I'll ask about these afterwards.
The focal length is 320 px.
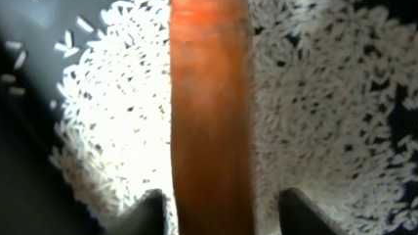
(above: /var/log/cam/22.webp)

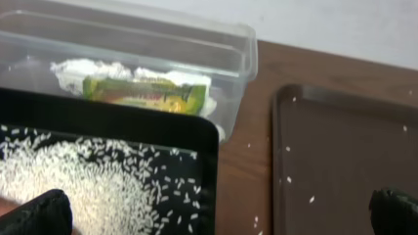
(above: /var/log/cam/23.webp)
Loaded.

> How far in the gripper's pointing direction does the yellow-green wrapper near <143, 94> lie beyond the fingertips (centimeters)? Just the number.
20.9
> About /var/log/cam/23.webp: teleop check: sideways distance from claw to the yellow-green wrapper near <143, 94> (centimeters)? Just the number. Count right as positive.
-7.4
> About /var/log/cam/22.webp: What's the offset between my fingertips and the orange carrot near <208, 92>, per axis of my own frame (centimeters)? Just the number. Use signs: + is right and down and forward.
[-0.2, -3.1, 1.3]
